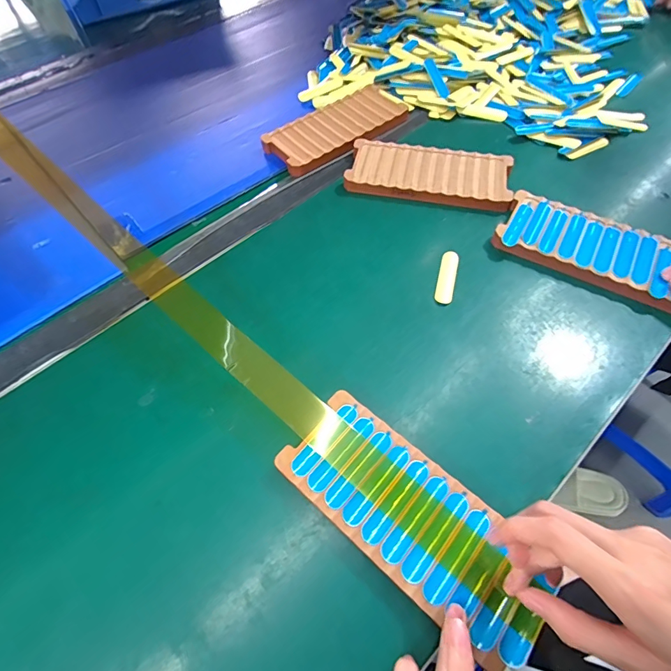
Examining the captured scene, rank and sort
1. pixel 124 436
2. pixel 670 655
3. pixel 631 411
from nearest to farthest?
pixel 670 655, pixel 124 436, pixel 631 411

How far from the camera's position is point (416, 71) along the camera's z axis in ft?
1.76

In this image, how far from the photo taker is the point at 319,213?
16.71 inches

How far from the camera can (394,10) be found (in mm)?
609

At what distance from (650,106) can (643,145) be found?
0.09m

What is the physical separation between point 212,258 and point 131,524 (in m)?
0.24

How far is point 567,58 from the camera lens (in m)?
0.55

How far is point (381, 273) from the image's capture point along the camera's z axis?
379 millimetres

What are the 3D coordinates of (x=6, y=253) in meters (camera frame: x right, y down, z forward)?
(-0.341, -0.085, 0.414)

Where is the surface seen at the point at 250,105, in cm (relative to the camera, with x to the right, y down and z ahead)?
(-12.1, -32.7, 56.8)

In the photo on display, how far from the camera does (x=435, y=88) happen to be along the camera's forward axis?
20.71 inches

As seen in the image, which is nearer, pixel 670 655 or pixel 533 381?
pixel 670 655

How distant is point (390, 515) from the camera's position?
0.839 ft

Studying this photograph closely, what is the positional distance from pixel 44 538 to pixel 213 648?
0.448 ft

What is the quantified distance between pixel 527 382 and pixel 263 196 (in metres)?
0.33

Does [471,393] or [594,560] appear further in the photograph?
[471,393]

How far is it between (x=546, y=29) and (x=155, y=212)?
0.62m

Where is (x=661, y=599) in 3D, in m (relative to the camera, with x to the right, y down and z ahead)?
(0.136, 0.111, 0.167)

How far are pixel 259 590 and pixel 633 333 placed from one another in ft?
1.16

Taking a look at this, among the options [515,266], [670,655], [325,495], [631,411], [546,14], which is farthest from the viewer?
[631,411]

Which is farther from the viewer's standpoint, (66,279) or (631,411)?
(631,411)

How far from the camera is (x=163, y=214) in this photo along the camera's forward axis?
0.43 m

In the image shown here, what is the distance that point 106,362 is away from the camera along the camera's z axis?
332 millimetres
